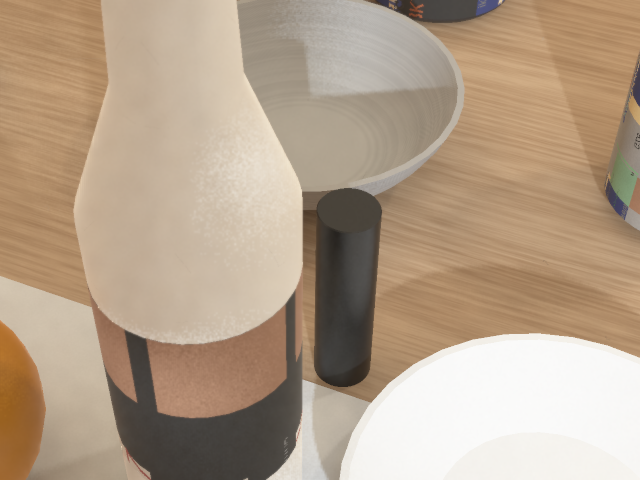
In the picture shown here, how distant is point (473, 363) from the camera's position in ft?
1.311

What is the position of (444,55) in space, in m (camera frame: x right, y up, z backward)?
(0.057, 0.085, -0.497)

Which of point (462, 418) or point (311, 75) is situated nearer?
point (462, 418)

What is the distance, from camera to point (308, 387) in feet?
1.357

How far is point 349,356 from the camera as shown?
401 mm

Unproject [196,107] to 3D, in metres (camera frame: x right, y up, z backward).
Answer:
(-0.028, 0.030, -0.245)

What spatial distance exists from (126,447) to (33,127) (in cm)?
23.3

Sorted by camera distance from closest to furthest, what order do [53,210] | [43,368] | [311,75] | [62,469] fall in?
1. [62,469]
2. [43,368]
3. [53,210]
4. [311,75]

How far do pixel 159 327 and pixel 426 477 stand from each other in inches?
5.60

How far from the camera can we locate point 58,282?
0.450m

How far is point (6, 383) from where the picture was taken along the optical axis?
1.112 feet

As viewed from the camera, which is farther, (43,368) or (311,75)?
(311,75)

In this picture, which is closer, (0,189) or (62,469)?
(62,469)

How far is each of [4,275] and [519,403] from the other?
0.713 ft

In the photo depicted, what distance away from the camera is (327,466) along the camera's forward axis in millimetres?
389

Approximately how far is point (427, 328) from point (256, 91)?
162mm

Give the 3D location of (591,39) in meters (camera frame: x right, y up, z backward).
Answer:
(0.145, 0.107, -0.578)

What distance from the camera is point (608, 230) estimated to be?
47.6 centimetres

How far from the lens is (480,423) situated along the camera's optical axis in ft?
1.293

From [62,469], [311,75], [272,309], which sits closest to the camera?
[272,309]

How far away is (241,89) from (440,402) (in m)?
0.178

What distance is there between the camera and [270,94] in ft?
1.744

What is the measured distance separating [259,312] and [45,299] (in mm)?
188
